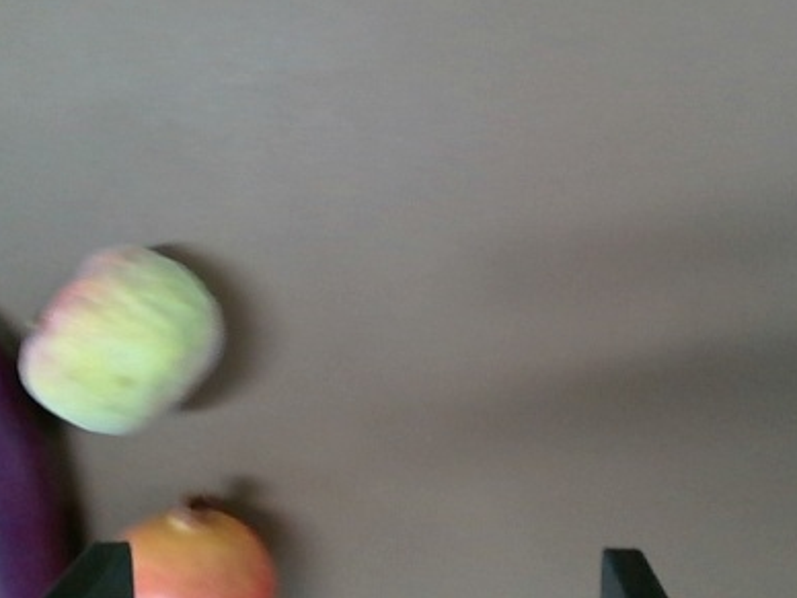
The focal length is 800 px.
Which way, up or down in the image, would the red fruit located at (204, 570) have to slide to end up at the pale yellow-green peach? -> up
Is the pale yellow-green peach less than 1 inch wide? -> no
